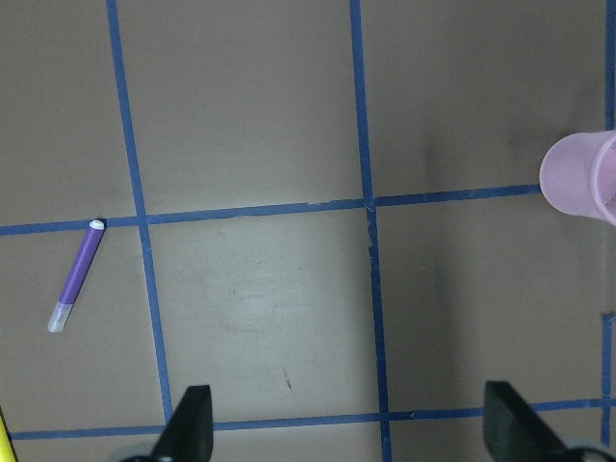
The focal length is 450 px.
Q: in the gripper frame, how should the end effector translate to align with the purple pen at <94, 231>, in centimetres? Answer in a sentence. Go 23.9 cm to the left and 2.4 cm up.
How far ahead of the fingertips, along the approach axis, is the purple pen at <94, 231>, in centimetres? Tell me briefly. Approx. 30.6 cm.
